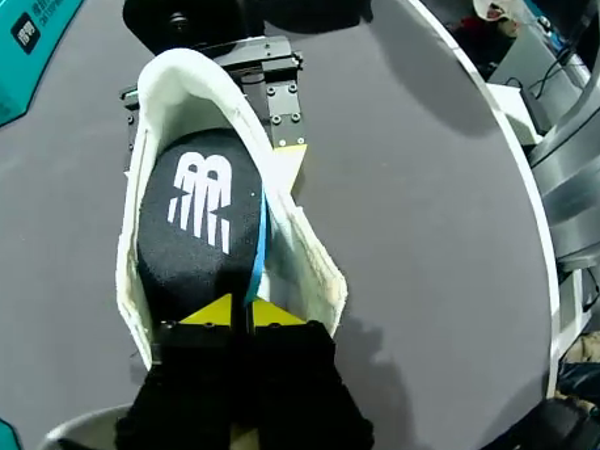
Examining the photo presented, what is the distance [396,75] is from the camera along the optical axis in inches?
10.60

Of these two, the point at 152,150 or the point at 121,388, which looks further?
the point at 121,388

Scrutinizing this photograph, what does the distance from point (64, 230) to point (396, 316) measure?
28.8 centimetres

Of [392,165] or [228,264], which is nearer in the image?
[228,264]

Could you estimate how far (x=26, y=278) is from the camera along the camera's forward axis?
0.161 m

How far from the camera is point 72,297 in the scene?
6.60 inches

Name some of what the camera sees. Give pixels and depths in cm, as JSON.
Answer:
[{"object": "insole", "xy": [197, 217], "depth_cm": 11.6}]

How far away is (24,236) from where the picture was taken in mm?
170

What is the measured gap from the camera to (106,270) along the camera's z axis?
0.587 feet

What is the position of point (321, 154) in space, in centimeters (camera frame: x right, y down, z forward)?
(1.9, -5.9, 22.8)

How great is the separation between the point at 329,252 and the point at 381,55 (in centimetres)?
24.2

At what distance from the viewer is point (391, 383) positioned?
184 mm

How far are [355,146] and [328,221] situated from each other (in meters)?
0.074

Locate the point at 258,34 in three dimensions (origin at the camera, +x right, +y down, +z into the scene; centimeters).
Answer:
(-4.0, -21.9, 26.5)

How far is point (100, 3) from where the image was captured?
0.903 feet

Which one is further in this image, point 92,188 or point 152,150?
point 92,188

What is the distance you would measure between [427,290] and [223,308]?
17.3 cm

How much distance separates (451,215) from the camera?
0.228 meters
